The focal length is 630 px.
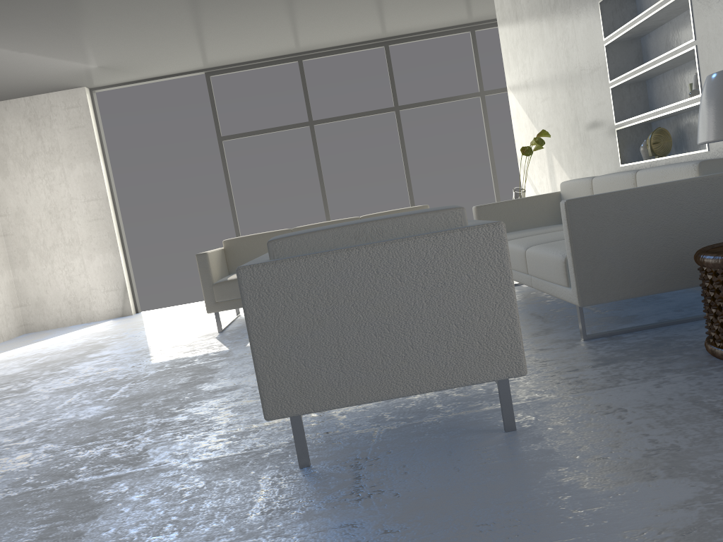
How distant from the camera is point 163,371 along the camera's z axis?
3.49 m

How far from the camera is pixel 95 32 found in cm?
512

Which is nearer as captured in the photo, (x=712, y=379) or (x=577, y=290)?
(x=712, y=379)

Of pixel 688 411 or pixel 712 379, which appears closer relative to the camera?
pixel 688 411

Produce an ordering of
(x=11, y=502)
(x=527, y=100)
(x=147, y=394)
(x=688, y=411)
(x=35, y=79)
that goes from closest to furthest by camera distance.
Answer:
(x=688, y=411), (x=11, y=502), (x=147, y=394), (x=527, y=100), (x=35, y=79)

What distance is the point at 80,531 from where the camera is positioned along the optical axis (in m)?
1.61

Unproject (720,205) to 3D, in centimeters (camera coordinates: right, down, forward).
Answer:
(144, -26, 251)

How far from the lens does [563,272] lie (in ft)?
8.61

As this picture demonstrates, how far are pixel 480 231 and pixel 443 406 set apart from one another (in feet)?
2.23

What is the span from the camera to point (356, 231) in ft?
5.78

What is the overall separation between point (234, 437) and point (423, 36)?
5.77 m

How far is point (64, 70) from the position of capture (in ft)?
19.6

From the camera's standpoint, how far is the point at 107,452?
7.30 feet

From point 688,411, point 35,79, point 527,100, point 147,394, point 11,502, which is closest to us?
point 688,411

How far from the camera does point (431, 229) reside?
69.5 inches

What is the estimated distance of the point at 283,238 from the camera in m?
1.76

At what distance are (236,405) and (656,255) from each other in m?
1.80

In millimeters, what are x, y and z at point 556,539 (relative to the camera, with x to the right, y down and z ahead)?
(374, 517, 1205)

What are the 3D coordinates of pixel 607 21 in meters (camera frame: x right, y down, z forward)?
(1.47, -1.49, 3.73)

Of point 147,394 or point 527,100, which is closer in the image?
point 147,394

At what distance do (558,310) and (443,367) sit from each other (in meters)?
1.74

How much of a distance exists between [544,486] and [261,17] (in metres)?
5.02

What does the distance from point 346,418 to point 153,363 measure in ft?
6.75
